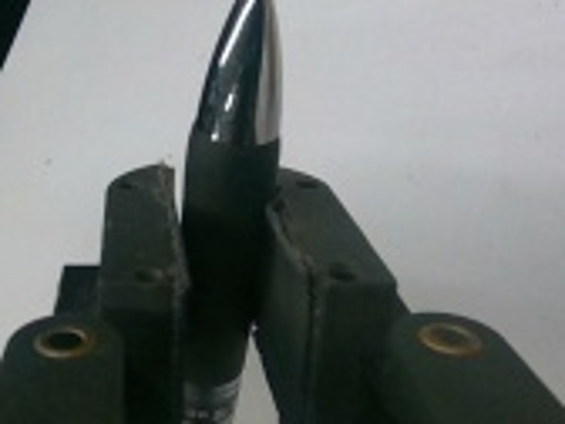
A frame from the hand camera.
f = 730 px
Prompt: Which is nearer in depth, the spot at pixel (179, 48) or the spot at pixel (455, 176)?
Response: the spot at pixel (455, 176)

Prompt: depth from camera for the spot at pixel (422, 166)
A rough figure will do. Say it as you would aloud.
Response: twenty-three centimetres

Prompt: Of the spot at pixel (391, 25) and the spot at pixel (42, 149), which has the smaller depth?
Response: the spot at pixel (391, 25)

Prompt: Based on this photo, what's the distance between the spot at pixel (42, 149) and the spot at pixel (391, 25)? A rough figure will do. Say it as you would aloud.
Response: twenty-four centimetres

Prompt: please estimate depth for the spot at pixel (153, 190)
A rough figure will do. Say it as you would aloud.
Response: ten centimetres

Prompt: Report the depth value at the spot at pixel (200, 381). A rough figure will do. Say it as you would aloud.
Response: ten centimetres

